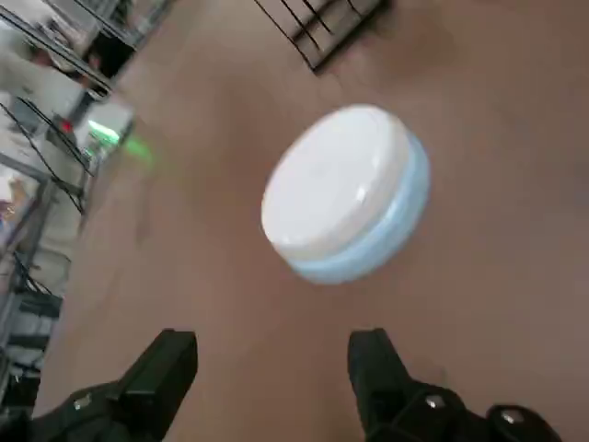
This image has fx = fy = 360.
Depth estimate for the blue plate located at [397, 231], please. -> 28.8 cm
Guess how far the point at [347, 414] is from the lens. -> 26.5 cm
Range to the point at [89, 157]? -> 111.4 cm
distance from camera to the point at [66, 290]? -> 85.8 cm
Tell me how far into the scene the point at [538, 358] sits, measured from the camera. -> 20.4 cm
